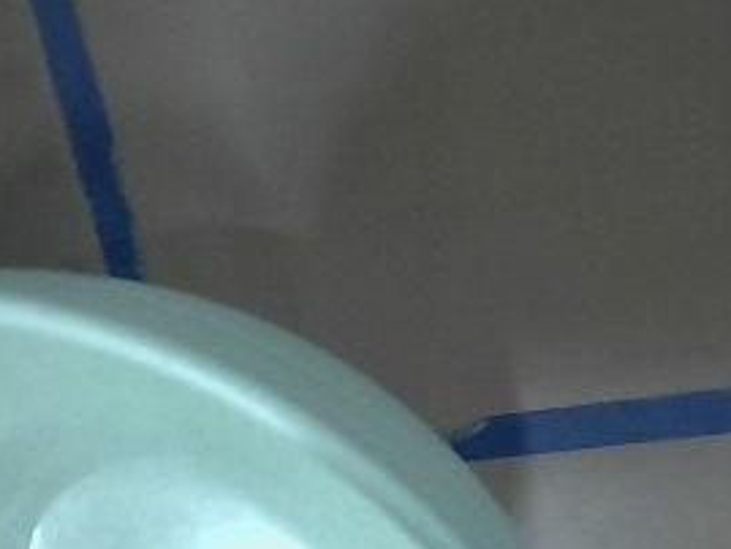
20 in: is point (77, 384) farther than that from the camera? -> nope
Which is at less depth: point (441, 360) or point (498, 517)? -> point (498, 517)
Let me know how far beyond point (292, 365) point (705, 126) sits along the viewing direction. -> 3.0 in
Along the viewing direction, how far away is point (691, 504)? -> 10.0 in
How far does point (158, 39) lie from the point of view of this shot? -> 10.3 in
